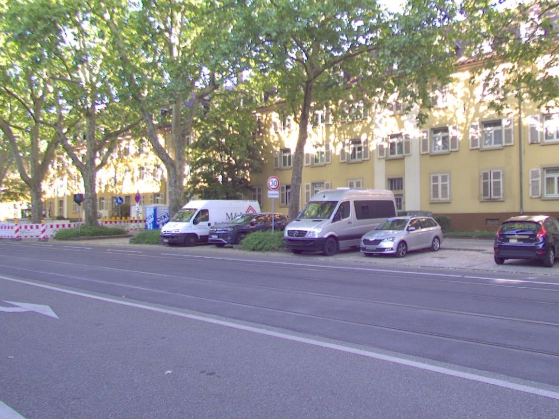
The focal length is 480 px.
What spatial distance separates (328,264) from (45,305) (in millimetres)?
8769

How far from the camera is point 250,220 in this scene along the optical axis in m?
25.4

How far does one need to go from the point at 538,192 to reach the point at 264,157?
73.8ft

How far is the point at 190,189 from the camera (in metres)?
39.4

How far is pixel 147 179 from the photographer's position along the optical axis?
53153 millimetres

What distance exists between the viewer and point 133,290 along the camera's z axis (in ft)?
32.7

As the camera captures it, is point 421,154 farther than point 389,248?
Yes

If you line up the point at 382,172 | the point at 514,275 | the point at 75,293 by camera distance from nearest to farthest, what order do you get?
the point at 75,293, the point at 514,275, the point at 382,172

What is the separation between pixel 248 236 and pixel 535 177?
52.0ft

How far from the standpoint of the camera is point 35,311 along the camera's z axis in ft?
26.9

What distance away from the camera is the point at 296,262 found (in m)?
15.9

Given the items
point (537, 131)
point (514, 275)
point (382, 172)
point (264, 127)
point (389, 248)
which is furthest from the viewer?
point (264, 127)

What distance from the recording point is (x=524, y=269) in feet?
41.8

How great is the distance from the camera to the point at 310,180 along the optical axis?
37.0m

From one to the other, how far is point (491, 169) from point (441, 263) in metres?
13.9

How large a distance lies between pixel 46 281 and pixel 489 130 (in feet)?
78.8

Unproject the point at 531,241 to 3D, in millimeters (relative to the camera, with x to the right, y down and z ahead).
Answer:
(7233, 894, 13045)

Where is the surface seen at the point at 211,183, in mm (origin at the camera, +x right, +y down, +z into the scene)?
(-5150, -2013, 38600)

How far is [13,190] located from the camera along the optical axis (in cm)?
7212

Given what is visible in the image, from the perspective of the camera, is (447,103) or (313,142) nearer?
(447,103)

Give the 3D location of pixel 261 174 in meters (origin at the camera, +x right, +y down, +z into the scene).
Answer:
(-1.46, -2.88, 41.15)

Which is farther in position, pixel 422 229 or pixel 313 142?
pixel 313 142

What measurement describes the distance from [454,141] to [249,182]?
18542 millimetres
